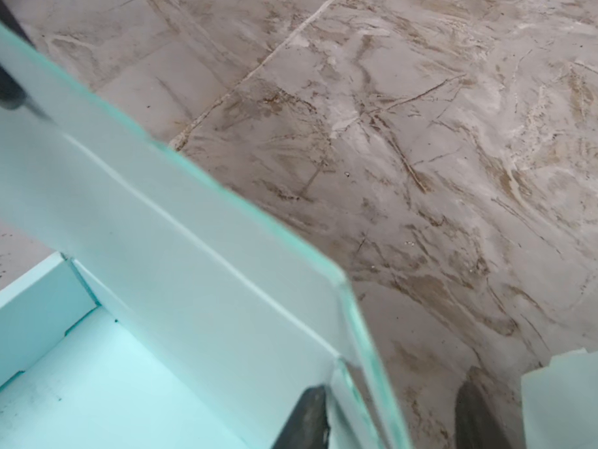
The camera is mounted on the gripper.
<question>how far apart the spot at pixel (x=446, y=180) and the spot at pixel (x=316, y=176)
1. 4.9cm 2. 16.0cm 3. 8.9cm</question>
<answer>3. 8.9cm</answer>
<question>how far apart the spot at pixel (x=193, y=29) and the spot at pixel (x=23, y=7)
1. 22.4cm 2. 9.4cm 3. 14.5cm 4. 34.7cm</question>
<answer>3. 14.5cm</answer>
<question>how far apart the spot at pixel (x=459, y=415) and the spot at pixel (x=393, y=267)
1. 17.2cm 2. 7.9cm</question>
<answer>1. 17.2cm</answer>
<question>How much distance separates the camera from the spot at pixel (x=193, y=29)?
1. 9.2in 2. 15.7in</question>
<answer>2. 15.7in</answer>
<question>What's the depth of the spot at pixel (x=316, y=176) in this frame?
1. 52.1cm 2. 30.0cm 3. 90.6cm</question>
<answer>2. 30.0cm</answer>
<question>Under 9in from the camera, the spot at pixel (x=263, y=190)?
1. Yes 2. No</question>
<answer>2. No</answer>
